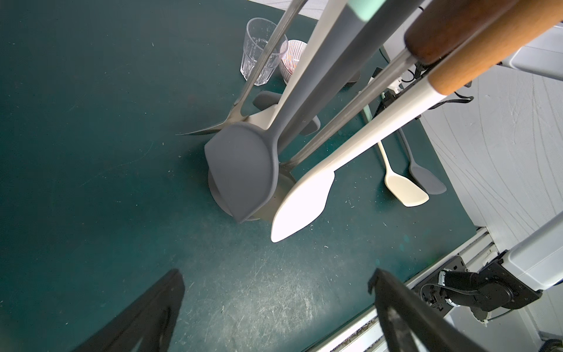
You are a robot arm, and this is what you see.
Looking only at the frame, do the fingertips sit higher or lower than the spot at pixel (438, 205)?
The fingertips are lower in the frame.

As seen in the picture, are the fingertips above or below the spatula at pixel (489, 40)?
The fingertips appear below the spatula at pixel (489, 40) in the picture.

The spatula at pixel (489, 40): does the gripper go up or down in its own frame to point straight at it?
In gripper coordinates, pointing straight at the spatula at pixel (489, 40) requires the gripper to move up.

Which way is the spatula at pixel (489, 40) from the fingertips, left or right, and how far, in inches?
In the left-right direction, the spatula at pixel (489, 40) is displaced from the claw by 2.8 in to the right.

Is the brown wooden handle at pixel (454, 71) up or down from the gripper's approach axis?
In the end effector's frame, pointing straight at the brown wooden handle at pixel (454, 71) requires the gripper to move up.

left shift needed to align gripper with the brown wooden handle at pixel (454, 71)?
no

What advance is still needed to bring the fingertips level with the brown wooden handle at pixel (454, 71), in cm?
The forward distance from the fingertips along the gripper's pointing direction to the brown wooden handle at pixel (454, 71) is 2.4 cm.

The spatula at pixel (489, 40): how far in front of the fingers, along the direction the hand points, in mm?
Projected onto the approach axis, the distance from the fingertips to the spatula at pixel (489, 40) comes to 15 mm.

